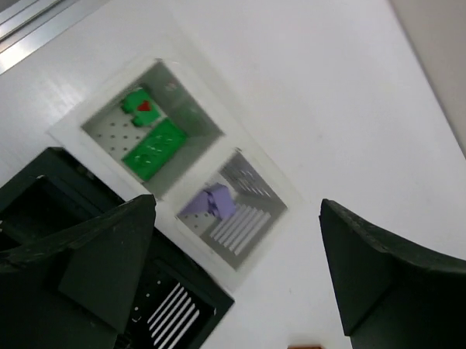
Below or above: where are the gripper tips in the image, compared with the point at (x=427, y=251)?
In the image, the gripper tips are above the point at (x=427, y=251).
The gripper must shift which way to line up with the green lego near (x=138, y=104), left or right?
I'd say left.
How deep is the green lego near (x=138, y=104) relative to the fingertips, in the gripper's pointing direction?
Approx. 14 cm.
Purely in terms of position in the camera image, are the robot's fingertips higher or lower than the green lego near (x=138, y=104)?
In the camera image, the robot's fingertips appear lower than the green lego near (x=138, y=104).
